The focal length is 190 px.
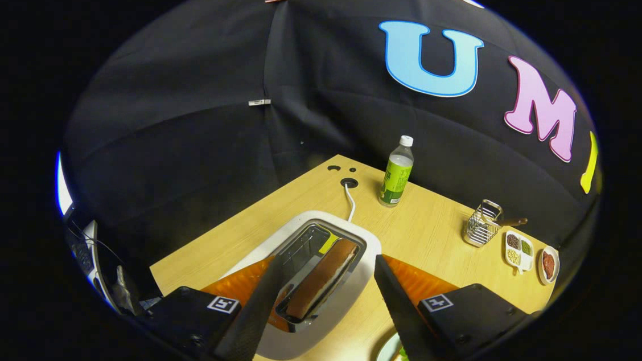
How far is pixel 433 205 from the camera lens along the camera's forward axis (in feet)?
1.610

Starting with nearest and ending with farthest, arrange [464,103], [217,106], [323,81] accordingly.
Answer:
[464,103] < [217,106] < [323,81]

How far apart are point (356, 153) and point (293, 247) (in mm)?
595

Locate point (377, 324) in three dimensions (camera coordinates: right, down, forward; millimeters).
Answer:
(90, 279, 213)

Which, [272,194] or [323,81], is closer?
[272,194]

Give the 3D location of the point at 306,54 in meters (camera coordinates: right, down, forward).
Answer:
(-0.070, -0.595, 0.602)

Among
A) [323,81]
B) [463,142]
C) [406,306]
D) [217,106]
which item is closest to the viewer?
[406,306]

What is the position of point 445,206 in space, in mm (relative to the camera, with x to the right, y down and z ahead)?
(389, 92, 484)

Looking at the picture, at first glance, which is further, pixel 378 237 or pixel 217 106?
pixel 217 106

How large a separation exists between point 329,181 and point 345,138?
243mm

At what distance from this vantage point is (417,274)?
0.098 metres

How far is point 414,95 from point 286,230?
0.571 m

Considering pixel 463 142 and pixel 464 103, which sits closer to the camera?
pixel 464 103

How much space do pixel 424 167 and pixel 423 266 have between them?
15.84 inches

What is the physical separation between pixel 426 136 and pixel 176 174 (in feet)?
2.962

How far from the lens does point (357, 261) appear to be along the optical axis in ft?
0.584

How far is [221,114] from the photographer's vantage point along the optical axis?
1.979 feet

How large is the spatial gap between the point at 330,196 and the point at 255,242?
10.13 inches

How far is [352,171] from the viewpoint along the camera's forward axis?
2.192ft

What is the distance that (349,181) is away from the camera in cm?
60.2

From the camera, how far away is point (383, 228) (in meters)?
0.424

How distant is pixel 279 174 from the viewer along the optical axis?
0.937 m

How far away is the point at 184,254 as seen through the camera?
0.325 metres
